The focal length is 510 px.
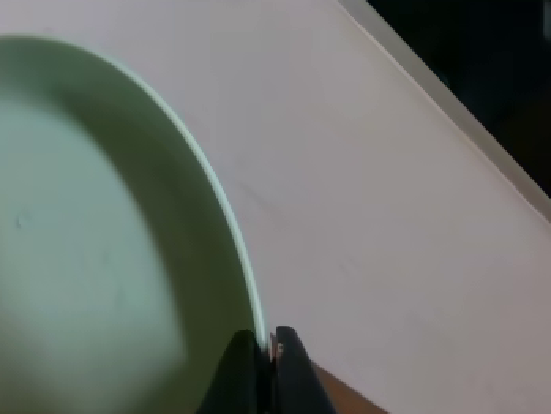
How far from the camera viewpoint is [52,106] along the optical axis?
138 mm

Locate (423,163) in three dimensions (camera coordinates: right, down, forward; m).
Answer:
(0.167, -0.050, 0.586)

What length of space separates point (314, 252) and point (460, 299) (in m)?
0.21

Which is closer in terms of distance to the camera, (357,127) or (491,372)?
(357,127)

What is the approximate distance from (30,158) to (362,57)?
0.44 metres

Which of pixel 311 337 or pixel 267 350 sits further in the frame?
pixel 311 337

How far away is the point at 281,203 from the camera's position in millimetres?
593

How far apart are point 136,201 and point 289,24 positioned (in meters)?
0.42

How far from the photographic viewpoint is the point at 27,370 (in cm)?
13.6

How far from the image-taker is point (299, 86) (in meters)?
0.53

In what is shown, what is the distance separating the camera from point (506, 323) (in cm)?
70.6

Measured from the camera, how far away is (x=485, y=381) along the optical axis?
2.480ft

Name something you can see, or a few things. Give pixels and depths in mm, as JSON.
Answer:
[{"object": "mint-green plate", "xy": [8, 263], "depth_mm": 139}]

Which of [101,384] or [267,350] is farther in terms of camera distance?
[101,384]

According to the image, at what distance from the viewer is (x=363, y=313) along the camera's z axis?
26.67 inches

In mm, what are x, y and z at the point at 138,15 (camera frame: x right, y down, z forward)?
(-134, -187, 485)

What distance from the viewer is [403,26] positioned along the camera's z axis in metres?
0.51

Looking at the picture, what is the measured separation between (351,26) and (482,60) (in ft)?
0.47
